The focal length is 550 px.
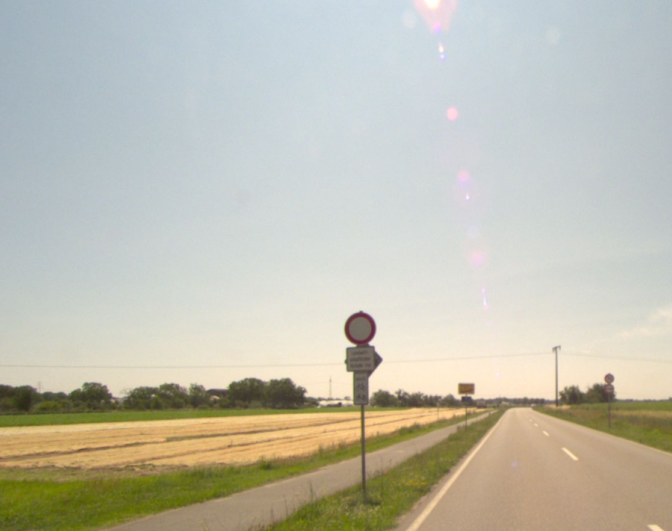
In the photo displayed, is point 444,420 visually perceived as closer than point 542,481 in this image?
No

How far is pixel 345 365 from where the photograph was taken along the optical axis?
10180mm

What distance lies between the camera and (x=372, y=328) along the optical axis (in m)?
10.1

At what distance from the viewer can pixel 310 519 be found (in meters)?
7.53

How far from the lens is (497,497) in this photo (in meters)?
8.77

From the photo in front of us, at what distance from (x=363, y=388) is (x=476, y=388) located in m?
22.7

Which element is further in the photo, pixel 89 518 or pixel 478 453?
pixel 478 453

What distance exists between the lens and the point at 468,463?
14148 millimetres

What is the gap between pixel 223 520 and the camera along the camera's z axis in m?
9.86

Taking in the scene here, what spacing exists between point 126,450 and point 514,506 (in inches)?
1434

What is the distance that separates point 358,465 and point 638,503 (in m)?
12.6

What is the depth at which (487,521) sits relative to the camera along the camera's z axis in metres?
6.87

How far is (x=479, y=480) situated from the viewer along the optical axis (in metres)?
10.9

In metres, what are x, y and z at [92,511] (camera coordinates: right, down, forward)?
(-4.52, 4.70, 11.52)

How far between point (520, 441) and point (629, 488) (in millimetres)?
13528

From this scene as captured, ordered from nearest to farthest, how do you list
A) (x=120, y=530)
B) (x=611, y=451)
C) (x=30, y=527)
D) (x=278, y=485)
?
(x=120, y=530), (x=30, y=527), (x=278, y=485), (x=611, y=451)

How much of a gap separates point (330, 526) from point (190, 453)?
1191 inches

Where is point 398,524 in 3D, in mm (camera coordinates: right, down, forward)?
(785, 3533, 7297)

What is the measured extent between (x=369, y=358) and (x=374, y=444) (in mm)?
19423

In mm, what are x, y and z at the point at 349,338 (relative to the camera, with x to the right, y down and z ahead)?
(264, 1235, 10222)

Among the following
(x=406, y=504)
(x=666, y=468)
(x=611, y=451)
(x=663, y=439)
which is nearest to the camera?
(x=406, y=504)

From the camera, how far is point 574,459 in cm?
1370

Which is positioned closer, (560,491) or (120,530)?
(560,491)
